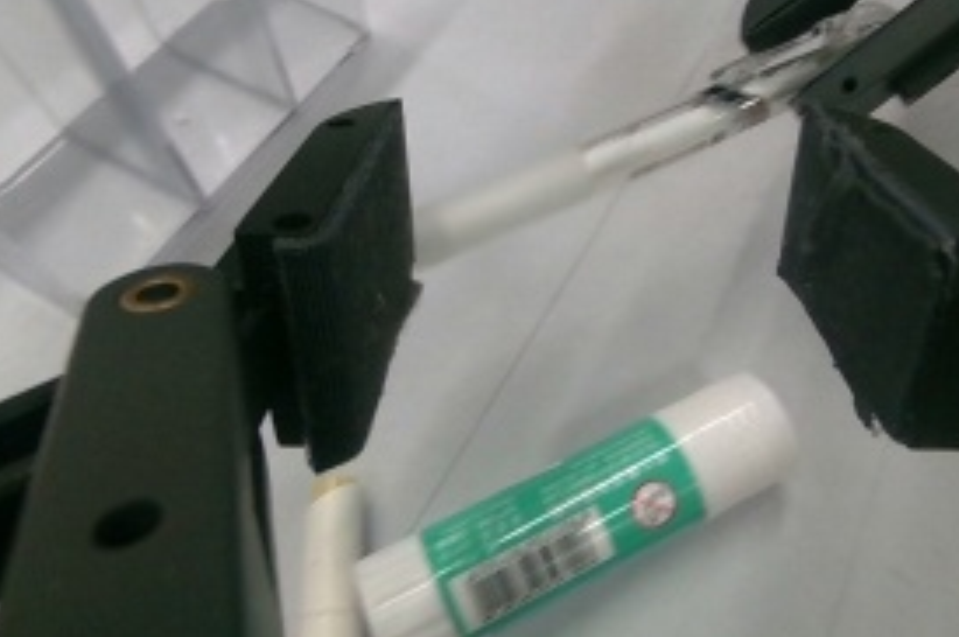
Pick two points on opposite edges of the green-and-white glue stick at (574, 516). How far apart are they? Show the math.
Real size ≈ 2.3 cm
Edge pixels: (550, 468), (602, 571)
Size in the image = √((602 − 550)² + (571 − 468)²) = 115 px
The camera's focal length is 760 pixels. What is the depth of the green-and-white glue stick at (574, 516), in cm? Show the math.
Distance from the camera = focal length × real size ÷ size in the image = 760 × 2.3 ÷ 115 = 15.2 cm
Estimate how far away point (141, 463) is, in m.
0.057
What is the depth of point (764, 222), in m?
0.223
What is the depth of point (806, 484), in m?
0.183
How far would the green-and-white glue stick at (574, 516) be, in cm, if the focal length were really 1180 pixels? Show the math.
Distance from the camera = focal length × real size ÷ size in the image = 1180 × 2.3 ÷ 115 = 23.6 cm
